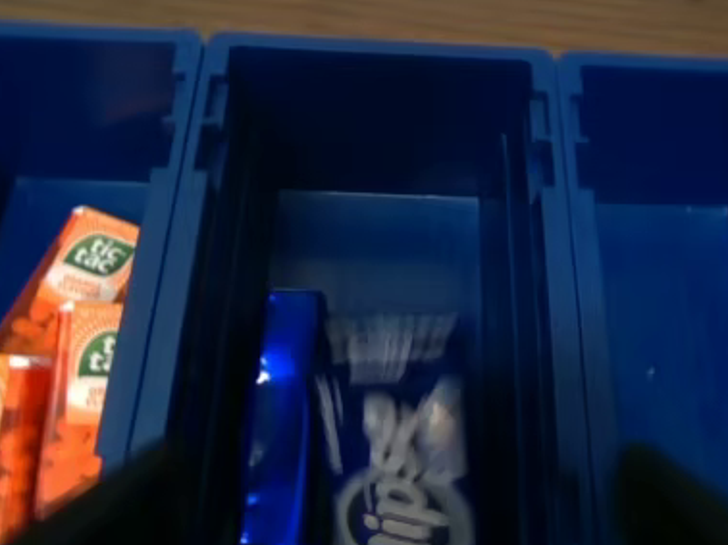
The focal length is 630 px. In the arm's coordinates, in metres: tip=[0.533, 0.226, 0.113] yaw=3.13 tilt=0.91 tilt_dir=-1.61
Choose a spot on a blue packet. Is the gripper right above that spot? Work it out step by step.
Blue packet: pixel (376, 472)
Where the gripper would land: (399, 480)
Gap right in the image ≈ -0.006 m
Gap up in the image ≈ 0.003 m
Image right, in the arm's axes = (cos(yaw), sin(yaw)) = (cos(3.13), sin(3.13)) = (-1.000, 0.012)
Image up, in the arm's axes = (-sin(yaw), cos(yaw)) = (-0.012, -1.000)
Move = gap right × image right + gap up × image up = -0.006 × (-1.000, 0.012) + 0.003 × (-0.012, -1.000) = (0.006, -0.003) m
Target = tip + move = (0.533, 0.226) + (0.006, -0.003) = (0.539, 0.223) m
Length of the move = √(0.006² + (-0.003)²) = 0.007 m
Lined up (within 0.02 m)? 0.007 < 0.02, so yes
